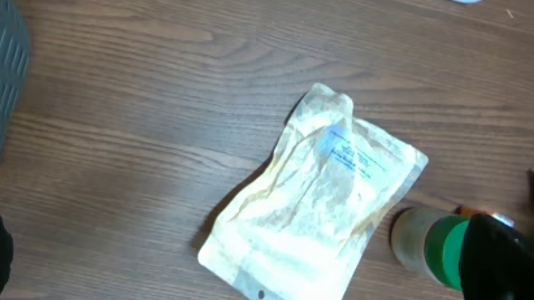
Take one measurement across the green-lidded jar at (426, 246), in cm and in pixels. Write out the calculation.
Actual span ~ 6.2 cm
Opposite edges: (424, 273), (431, 210)
Span in pixels = sqrt((431 - 424)**2 + (273 - 210)**2) = 63 px
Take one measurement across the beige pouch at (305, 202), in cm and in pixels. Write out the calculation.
Actual span ~ 12.3 cm
Opposite edges: (263, 173), (366, 246)
Span in pixels = sqrt((366 - 263)**2 + (246 - 173)**2) = 126 px
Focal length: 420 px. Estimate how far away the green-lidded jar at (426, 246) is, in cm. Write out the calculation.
Depth = focal length * actual span / span in pixels = 420 * 6.2 / 63 = 41.3 cm
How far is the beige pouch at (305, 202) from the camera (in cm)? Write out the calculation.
Depth = focal length * actual span / span in pixels = 420 * 12.3 / 126 = 41.0 cm
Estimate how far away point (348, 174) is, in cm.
41.9
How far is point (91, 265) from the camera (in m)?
0.407
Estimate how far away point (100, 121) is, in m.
0.427
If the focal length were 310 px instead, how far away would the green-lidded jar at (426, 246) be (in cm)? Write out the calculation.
Depth = focal length * actual span / span in pixels = 310 * 6.2 / 63 = 30.5 cm
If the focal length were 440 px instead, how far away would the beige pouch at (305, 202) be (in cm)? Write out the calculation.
Depth = focal length * actual span / span in pixels = 440 * 12.3 / 126 = 43.0 cm
